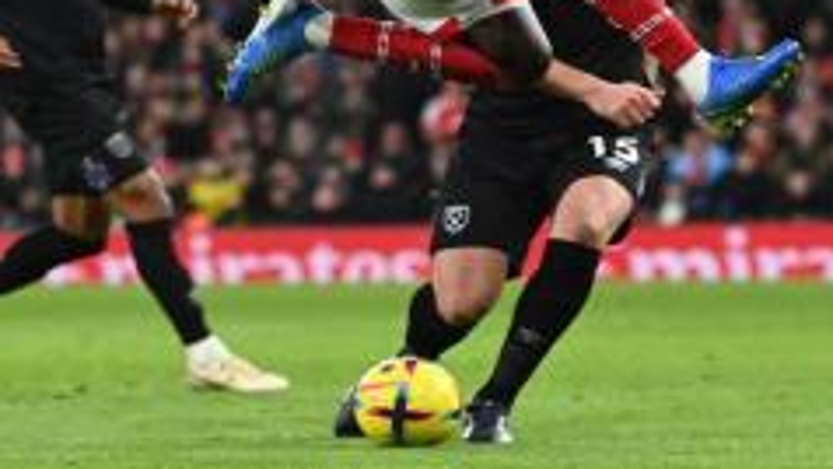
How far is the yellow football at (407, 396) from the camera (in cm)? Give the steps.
Endpoints: (352, 401), (461, 401)
Actual size ≈ 34.9 cm
Apparent size = 461 − 352 = 109 px
Focal length ≈ 3430 px
Distance = focal length × actual size / apparent size = 3430 × 34.9 / 109 = 1098.2 cm
